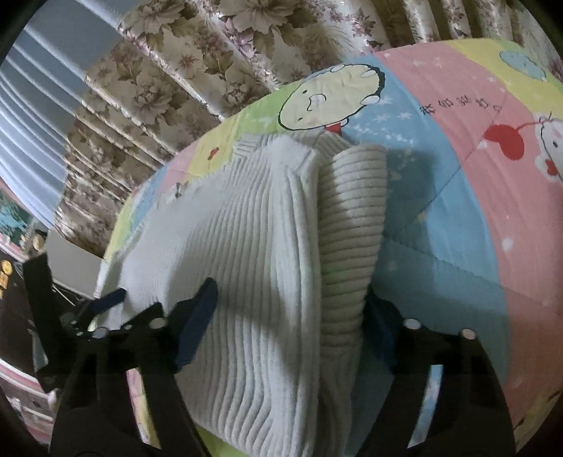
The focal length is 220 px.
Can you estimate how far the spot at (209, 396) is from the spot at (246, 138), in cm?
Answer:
23.6 cm
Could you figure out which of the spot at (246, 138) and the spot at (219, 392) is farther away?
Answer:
the spot at (246, 138)
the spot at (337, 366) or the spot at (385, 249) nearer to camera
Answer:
the spot at (337, 366)
